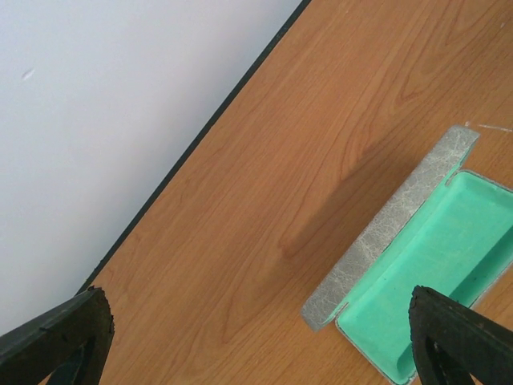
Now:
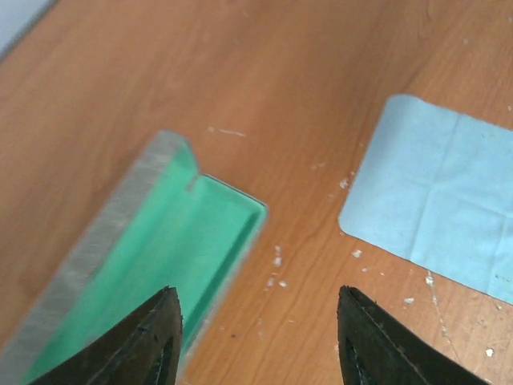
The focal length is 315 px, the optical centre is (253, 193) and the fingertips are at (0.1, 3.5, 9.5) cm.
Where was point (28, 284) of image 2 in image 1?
[285, 248]
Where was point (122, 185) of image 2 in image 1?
[414, 176]
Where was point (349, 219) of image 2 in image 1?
out of view
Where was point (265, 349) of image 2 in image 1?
out of view
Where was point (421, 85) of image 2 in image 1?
out of view
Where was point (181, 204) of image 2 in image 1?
[436, 198]
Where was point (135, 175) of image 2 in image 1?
[428, 168]
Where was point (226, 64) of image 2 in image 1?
[488, 52]
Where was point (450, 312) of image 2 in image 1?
out of view
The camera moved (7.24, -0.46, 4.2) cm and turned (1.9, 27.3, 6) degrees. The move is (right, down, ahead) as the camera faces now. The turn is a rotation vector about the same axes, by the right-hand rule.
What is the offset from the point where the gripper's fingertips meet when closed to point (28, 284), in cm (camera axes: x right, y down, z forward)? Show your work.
In image 1: (285, 248)
Lens distortion: small
With the camera's turn undone = (285, 248) rotated by (-1.9, -27.3, -6) degrees = (136, 267)
Parallax in x = 136 - 28 = 108 px
Pixels from centre = 136 - 253 = -117 px
Depth = (focal length · move right - pixels from centre · move ahead) / parallax = (315 · 7.24 - (-117) · 4.2) / 108 = (2280.6 - (-491.4)) / 108 = 2772 / 108 = 25.7 cm
Right of the camera ≈ -18.7 cm
Down from the camera ≈ 7.5 cm
From the fingertips = (right, down, depth) - fingertips = (-18.7, 7.5, 25.7) - (0.1, 3.5, 9.5) = (-18.8, 4.0, 16.2) cm
If I closed now, would that point be between the fingertips? no
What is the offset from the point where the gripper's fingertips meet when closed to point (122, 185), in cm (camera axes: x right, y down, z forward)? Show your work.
In image 1: (414, 176)
Lens distortion: small
With the camera's turn undone = (414, 176) rotated by (-1.9, -27.3, -6) degrees = (250, 180)
Parallax in x = 250 - 122 = 128 px
Pixels from centre = 250 - 253 = -3 px
Depth = (focal length · move right - pixels from centre · move ahead) / parallax = (315 · 7.24 - (-3) · 4.2) / 128 = (2280.6 - (-12.6)) / 128 = 2293.2 / 128 = 17.9 cm
Right of the camera = (x - centre x) · depth / focal length = (122 - 253) · 17.9 / 315 = -7.4 cm
Down from the camera = (y - centre y) · depth / focal length = (185 - 193) · 17.9 / 315 = -0.5 cm
From the fingertips = (right, down, depth) - fingertips = (-7.4, -0.5, 17.9) - (0.1, 3.5, 9.5) = (-7.5, -4.0, 8.4) cm
If I closed now, would that point be between the fingertips? no
